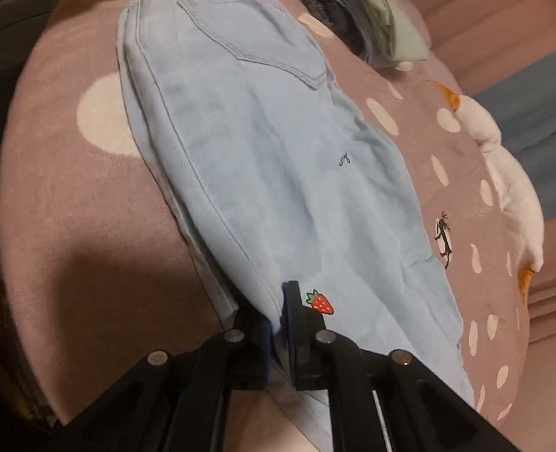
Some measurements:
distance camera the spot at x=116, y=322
3.0 inches.

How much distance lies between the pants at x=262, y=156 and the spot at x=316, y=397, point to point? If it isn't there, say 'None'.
4.9 inches.

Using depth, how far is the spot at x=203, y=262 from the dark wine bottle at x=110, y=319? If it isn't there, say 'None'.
None

